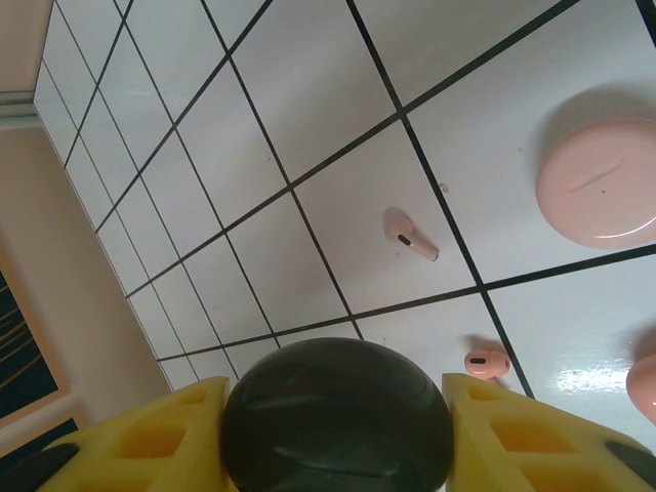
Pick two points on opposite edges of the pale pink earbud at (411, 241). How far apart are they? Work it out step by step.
Physical span ≈ 3.2 cm
Edges: (390, 220), (431, 260)
Span in the image = √((431 − 390)² + (260 − 220)²) = 57 px
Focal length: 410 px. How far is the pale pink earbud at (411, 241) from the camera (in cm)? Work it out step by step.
Depth = focal length × physical span ÷ span in the image = 410 × 3.2 ÷ 57 = 23.0 cm
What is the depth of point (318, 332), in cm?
31.3
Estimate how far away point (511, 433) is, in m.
0.068
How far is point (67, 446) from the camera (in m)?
0.063
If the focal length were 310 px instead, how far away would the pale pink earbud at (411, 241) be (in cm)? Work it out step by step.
Depth = focal length × physical span ÷ span in the image = 310 × 3.2 ÷ 57 = 17.4 cm
